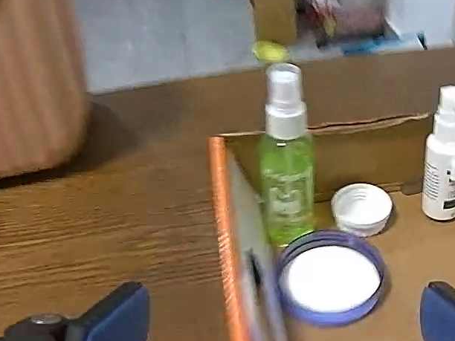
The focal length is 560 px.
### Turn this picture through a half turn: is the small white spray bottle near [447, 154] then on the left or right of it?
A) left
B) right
A) left

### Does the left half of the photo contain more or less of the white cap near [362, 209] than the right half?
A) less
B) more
A) less

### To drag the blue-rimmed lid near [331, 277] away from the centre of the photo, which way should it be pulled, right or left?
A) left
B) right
B) right

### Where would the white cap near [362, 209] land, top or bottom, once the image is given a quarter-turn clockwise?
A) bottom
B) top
A) bottom

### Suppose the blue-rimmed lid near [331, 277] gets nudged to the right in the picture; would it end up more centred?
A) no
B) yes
A) no

